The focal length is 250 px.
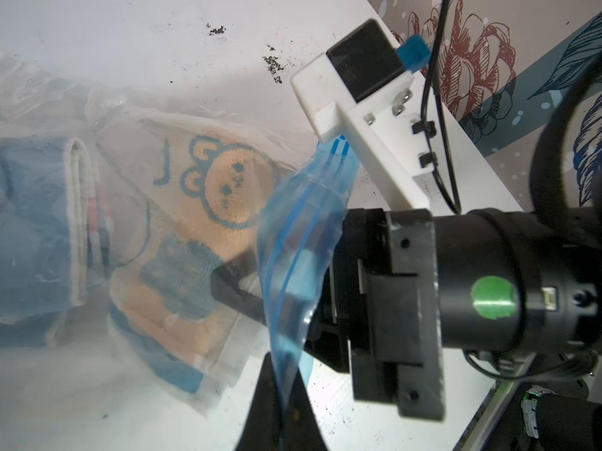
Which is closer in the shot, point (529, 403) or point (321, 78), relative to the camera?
point (321, 78)

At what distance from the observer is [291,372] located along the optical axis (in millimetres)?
81

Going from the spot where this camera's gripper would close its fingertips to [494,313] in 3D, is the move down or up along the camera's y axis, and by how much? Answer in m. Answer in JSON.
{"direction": "up", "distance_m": 0.018}

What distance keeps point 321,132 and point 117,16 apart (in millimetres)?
361

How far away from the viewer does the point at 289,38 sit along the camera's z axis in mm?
397

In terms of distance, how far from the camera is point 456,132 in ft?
1.550

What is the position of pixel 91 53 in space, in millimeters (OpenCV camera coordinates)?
(-244, -188, 270)

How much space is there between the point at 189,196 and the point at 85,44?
0.725 feet

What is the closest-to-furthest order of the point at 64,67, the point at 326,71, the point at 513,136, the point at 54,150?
the point at 326,71
the point at 54,150
the point at 64,67
the point at 513,136

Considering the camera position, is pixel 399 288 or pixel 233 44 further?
pixel 233 44

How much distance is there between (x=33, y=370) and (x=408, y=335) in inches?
10.58

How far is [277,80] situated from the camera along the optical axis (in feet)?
1.185

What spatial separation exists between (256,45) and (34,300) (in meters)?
0.385

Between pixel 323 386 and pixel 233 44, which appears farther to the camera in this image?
pixel 233 44

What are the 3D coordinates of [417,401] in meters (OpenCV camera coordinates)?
(0.037, 0.053, 0.086)

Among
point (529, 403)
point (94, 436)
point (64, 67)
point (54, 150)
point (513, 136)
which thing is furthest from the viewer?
point (513, 136)

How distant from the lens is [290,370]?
0.082m

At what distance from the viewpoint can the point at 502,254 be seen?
0.348ft

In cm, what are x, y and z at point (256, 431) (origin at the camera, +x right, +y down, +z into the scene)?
(-1.1, 4.7, 6.2)

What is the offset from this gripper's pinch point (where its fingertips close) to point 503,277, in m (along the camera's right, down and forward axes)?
(0.084, -0.031, 0.007)

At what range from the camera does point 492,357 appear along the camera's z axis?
0.367ft

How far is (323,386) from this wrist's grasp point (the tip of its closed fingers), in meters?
0.194

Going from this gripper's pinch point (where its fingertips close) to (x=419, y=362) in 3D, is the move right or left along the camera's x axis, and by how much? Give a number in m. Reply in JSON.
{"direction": "right", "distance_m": 0.047}

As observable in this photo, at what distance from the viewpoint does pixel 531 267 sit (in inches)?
3.98

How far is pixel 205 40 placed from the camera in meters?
0.336

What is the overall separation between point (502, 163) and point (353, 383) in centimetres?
58.2

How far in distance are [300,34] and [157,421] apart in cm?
50.3
